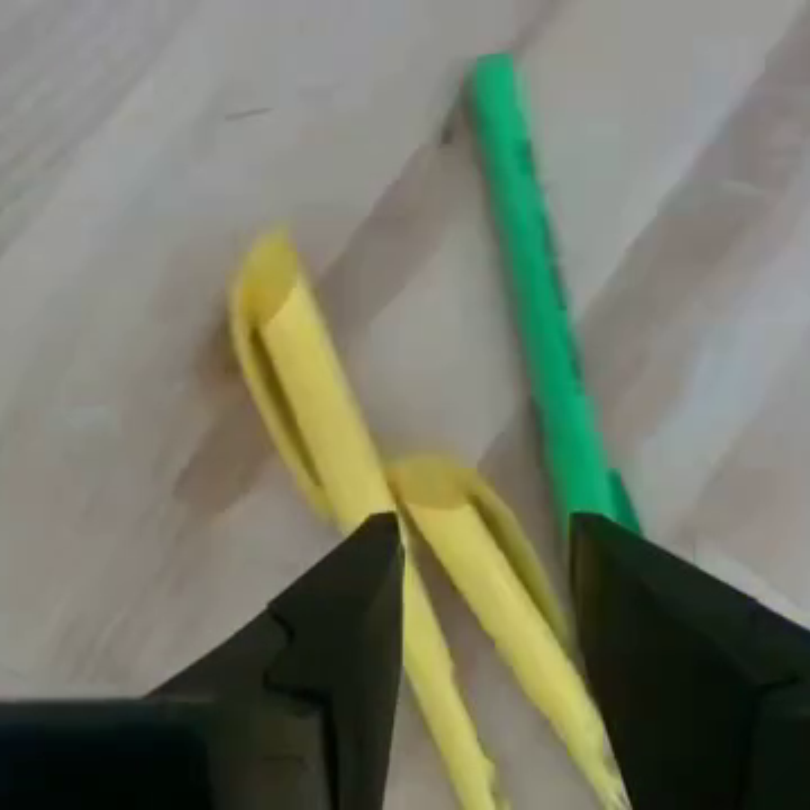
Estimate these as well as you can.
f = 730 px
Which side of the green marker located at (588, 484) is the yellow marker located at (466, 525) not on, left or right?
right
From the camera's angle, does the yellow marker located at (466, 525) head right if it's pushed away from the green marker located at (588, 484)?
no
